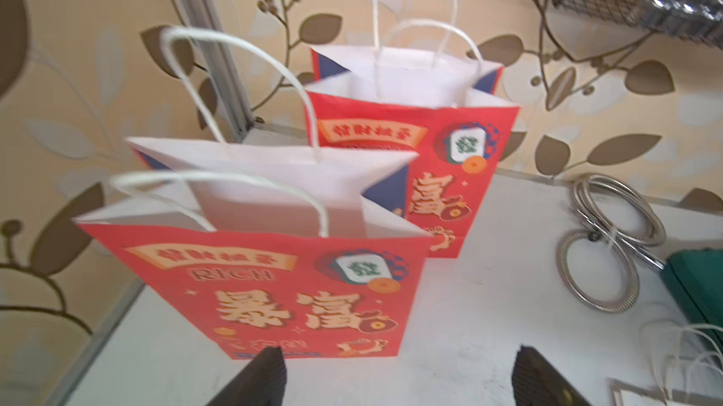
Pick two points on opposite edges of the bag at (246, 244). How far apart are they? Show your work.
Physical size ≈ 20.2 cm
Endpoints: (107, 248), (429, 241)
Size in the image = √((429 − 107)² + (248 − 241)²) = 322 px
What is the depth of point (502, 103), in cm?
27.3
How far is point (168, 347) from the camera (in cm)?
36.5
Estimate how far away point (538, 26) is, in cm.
42.2
